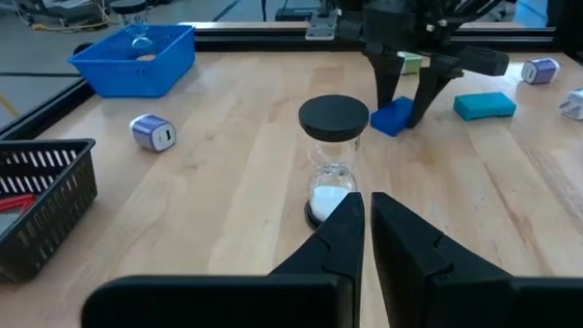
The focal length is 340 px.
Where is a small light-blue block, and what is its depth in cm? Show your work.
Position in the image: (482, 105)
Opposite edges: (454, 109), (512, 102)
Apparent size = sqrt((512 - 454)^2 + (109 - 102)^2) = 58 px
True size: about 6.6 cm
Distance = focal length * true size / apparent size = 340 * 6.6 / 58 = 38.7 cm
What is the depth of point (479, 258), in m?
0.064
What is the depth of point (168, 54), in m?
0.451
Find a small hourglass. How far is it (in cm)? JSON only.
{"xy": [333, 114], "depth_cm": 21.9}
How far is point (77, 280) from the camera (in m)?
0.232
